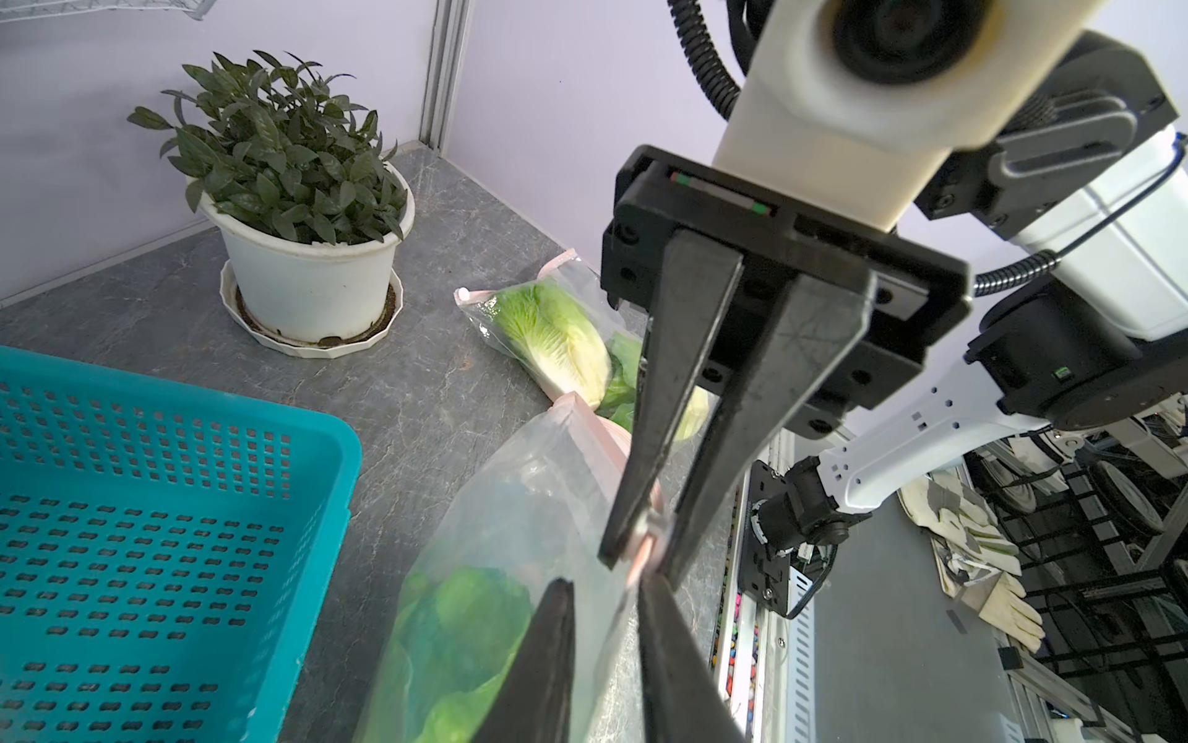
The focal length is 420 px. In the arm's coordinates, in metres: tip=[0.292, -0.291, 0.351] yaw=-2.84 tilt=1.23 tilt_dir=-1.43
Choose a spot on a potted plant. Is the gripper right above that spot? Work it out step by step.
Potted plant: pixel (308, 192)
Going straight down, the gripper lands at: (419, 716)
Error right in the image ≈ -0.193 m
Error up in the image ≈ 0.306 m
Image right, in the arm's axes = (cos(yaw), sin(yaw)) = (cos(-2.84), sin(-2.84)) = (-0.955, -0.297)
Image up, in the arm's axes = (-sin(yaw), cos(yaw)) = (0.297, -0.955)
Move = error right × image right + error up × image up = -0.193 × (-0.955, -0.297) + 0.306 × (0.297, -0.955) = (0.275, -0.235) m
New position = tip + move = (0.292, -0.291) + (0.275, -0.235) = (0.567, -0.526) m
Distance to move = √(0.275² + (-0.235)²) = 0.362 m
Lined up (within 0.02 m)? 0.362 ≥ 0.02, so no
